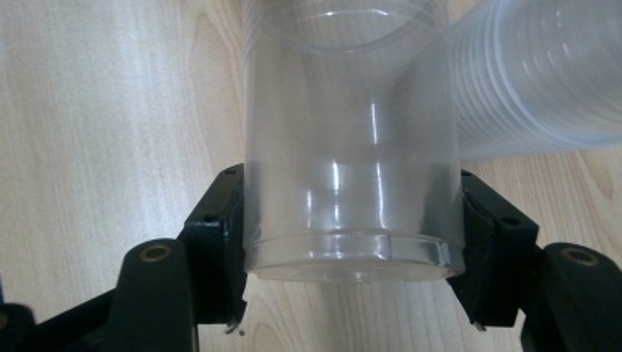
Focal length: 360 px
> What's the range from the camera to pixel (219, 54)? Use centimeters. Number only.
19.5
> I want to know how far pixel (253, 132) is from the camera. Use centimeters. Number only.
8.2
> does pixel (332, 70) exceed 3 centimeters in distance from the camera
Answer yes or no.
Yes
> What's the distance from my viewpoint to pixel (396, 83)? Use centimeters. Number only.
7.4
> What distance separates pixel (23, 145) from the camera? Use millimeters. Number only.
182
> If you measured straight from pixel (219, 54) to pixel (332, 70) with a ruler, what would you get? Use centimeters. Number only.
14.1
